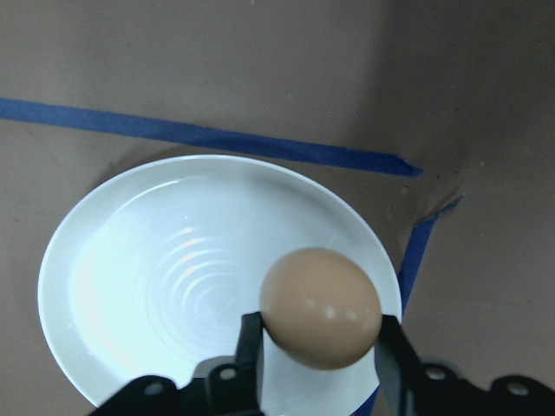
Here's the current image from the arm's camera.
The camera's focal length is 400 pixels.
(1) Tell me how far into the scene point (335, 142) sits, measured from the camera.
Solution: ~18.7 cm
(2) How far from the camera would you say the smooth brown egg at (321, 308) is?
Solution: ~12.8 cm
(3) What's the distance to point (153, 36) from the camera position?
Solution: ~17.1 cm
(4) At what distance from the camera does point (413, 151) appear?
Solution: ~18.8 cm
